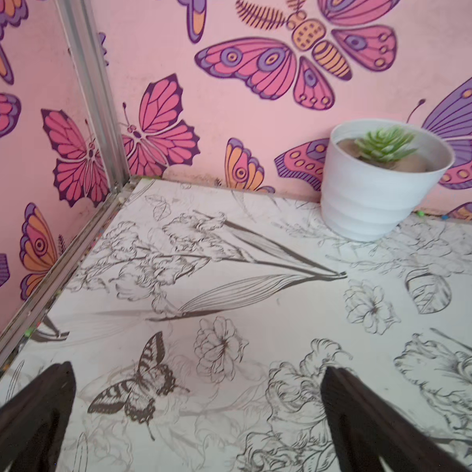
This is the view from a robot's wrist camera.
end effector aim correction toward the green succulent	Right by 0.216m, up by 0.028m
